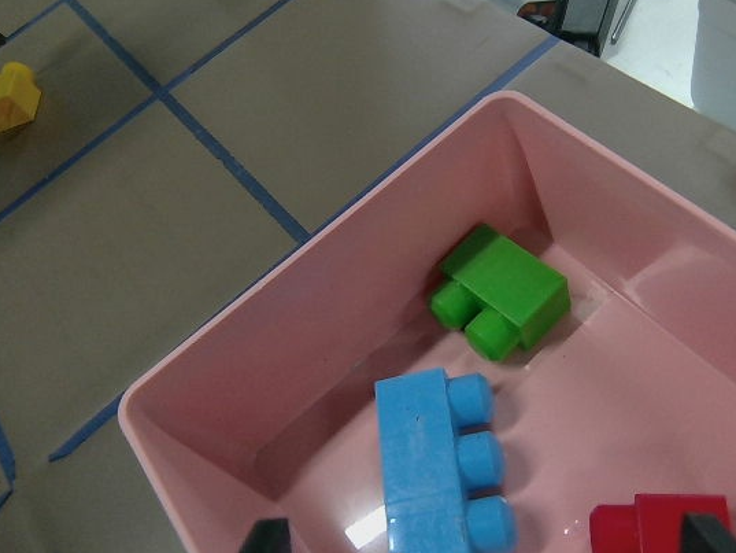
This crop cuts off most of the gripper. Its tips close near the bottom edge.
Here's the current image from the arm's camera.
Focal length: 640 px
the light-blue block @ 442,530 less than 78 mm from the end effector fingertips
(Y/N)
N.
